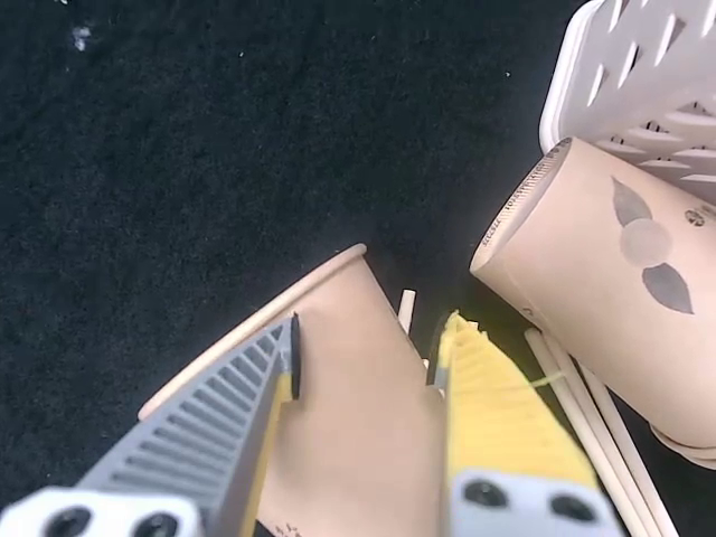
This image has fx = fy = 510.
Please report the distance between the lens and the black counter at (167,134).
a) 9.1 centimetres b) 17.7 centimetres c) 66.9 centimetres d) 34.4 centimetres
b
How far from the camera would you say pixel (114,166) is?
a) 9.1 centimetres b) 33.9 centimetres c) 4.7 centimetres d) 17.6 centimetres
d
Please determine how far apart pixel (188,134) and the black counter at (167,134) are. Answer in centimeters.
0.7 centimetres
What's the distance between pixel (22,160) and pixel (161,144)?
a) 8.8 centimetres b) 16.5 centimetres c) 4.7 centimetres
c
